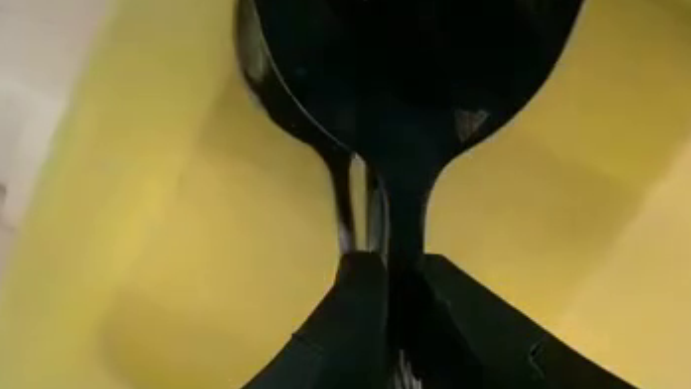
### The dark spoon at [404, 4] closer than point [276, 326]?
yes

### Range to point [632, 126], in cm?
15.7 cm.

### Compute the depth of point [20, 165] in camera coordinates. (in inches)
Close to 7.1 in.

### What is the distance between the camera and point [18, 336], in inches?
7.8 in.

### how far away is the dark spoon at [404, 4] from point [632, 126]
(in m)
They're about 0.097 m apart.

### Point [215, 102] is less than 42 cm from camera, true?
yes

